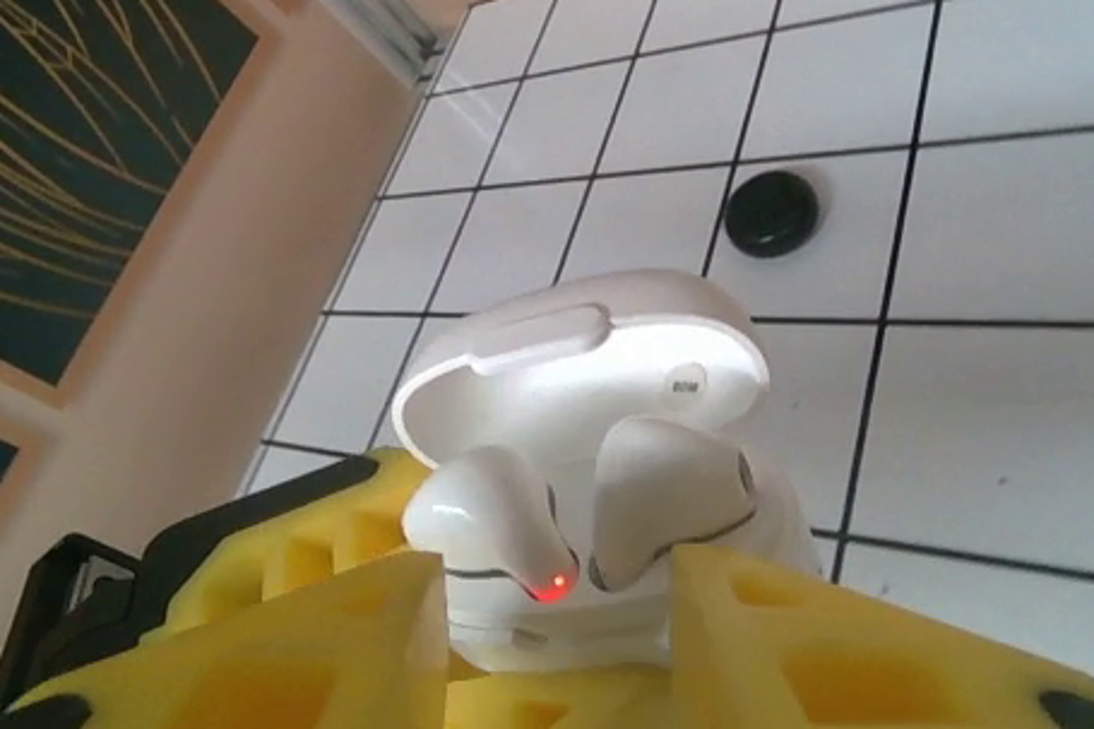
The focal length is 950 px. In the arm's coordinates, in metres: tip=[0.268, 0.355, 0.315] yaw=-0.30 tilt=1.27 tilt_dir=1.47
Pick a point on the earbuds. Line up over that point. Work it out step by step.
Earbuds: pixel (669, 482)
Where the gripper would land: (595, 620)
Error right in the image ≈ 0.010 m
Error up in the image ≈ 0.011 m
Image right, in the arm's axes = (cos(yaw), sin(yaw)) = (cos(-0.30), sin(-0.30)) = (0.955, -0.296)
Image up, in the arm's axes = (-sin(yaw), cos(yaw)) = (0.296, 0.955)
Move = error right * image right + error up * image up = 0.010 * (0.955, -0.296) + 0.011 * (0.296, 0.955) = (0.013, 0.008) m
Target = tip + move = (0.268, 0.355) + (0.013, 0.008) = (0.281, 0.363) m
Length of the move = sqrt(0.013^2 + 0.008^2) = 0.015 m
Lined up before the move (within 0.02 m)? 0.015 < 0.02, so yes
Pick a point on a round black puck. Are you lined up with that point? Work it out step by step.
Round black puck: pixel (770, 215)
Where the gripper would land: (595, 620)
Error right in the image ≈ -0.047 m, after correcting for the viewing angle (in raw pixels, the point is right of the landing spot)
Error up in the image ≈ 0.303 m
Image right, in the arm's axes = (cos(yaw), sin(yaw)) = (cos(-0.30), sin(-0.30)) = (0.955, -0.296)
Image up, in the arm's axes = (-sin(yaw), cos(yaw)) = (0.296, 0.955)
Move = error right * image right + error up * image up = -0.047 * (0.955, -0.296) + 0.303 * (0.296, 0.955) = (0.045, 0.303) m
Target = tip + move = (0.268, 0.355) + (0.045, 0.303) = (0.313, 0.658) m
Length of the move = sqrt(0.045^2 + 0.303^2) = 0.306 m
Lined up (within 0.02 m)? 0.306 >= 0.02, so no
